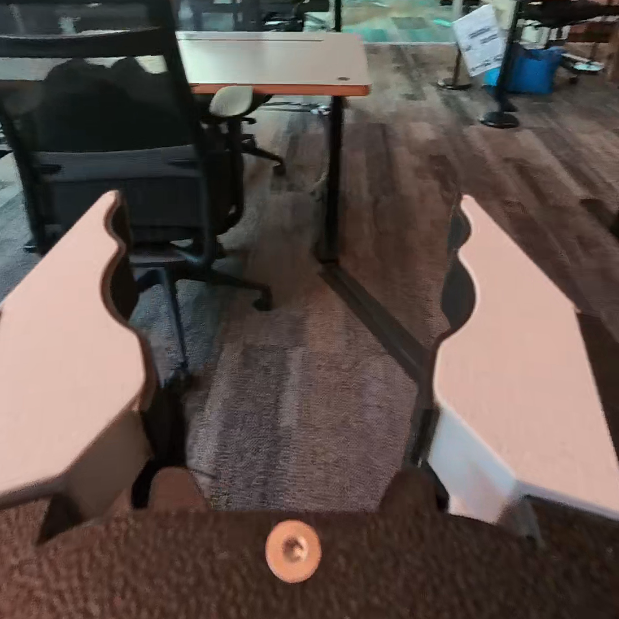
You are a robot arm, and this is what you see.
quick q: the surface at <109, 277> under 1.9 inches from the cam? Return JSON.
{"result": false}
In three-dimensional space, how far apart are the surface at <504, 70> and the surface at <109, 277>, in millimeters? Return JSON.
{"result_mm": 3647}
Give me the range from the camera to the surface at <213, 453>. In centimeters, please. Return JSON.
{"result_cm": 123.3}
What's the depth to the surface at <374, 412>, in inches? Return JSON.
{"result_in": 52.6}
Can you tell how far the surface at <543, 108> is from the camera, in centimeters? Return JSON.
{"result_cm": 316.6}
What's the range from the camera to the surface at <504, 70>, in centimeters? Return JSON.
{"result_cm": 301.0}
